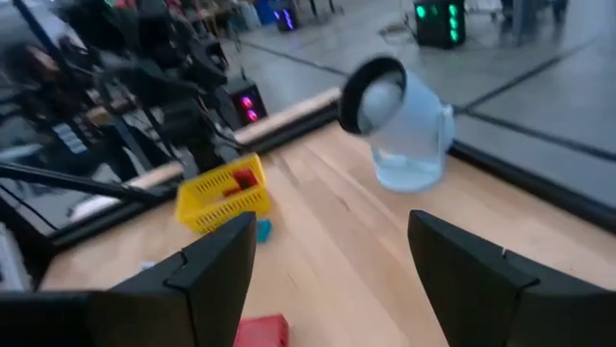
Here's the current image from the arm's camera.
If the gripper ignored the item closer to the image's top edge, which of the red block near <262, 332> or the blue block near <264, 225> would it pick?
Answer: The red block.
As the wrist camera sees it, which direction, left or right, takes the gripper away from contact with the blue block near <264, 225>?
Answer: Right.
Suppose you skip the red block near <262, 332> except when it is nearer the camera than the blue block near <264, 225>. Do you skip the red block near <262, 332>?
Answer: No.
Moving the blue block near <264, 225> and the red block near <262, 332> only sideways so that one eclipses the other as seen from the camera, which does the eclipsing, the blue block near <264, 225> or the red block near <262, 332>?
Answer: The red block.
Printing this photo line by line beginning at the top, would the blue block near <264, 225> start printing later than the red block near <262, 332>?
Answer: No.
